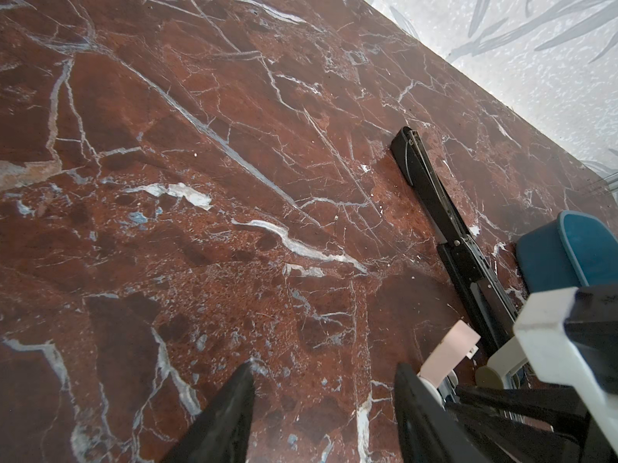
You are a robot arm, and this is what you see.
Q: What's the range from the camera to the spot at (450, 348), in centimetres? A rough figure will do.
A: 17 cm
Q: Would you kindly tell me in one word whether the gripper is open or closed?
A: Open
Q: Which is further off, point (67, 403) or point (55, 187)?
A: Point (55, 187)
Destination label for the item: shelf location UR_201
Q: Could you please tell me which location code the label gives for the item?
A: UR_201
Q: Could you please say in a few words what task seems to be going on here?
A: Handling small items on a table
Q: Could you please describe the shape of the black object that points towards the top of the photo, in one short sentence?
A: It is long, narrow and bar-like.
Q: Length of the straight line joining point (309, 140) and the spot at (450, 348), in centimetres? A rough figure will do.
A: 22 cm
